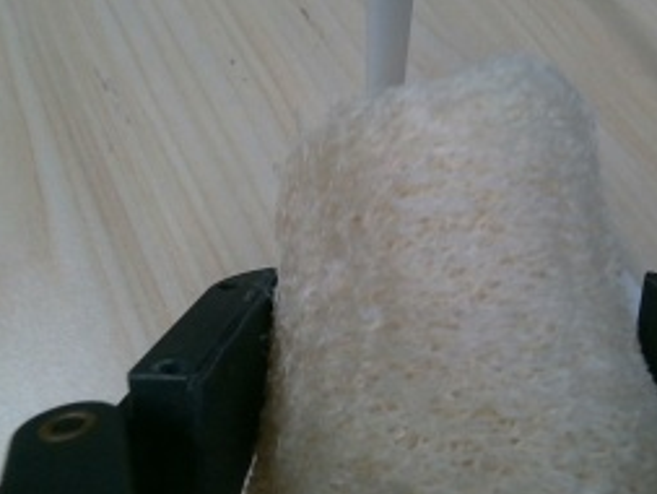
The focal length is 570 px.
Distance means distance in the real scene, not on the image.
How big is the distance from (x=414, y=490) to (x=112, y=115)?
0.134m

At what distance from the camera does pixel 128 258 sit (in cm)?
14.3

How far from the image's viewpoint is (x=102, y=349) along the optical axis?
13.4cm

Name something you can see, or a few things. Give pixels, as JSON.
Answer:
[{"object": "cream sponge", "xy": [450, 344]}]

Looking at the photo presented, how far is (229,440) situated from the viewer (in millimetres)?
74

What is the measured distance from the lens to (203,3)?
0.571 feet

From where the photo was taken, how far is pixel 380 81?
0.089m

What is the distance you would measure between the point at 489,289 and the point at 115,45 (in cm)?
14.3

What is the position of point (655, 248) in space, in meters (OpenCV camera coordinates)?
(0.085, 0.000, 0.137)

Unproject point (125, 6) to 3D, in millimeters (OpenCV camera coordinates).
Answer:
(-58, -70, 175)

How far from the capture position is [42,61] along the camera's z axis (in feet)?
0.551

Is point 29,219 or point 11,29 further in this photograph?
point 11,29

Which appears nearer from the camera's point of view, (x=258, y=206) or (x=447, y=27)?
(x=258, y=206)

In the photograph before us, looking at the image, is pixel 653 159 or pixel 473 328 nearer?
pixel 473 328

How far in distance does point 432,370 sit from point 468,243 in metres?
0.017

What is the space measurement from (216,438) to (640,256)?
117mm

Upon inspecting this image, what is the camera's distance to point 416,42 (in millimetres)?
166

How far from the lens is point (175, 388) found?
0.067 metres
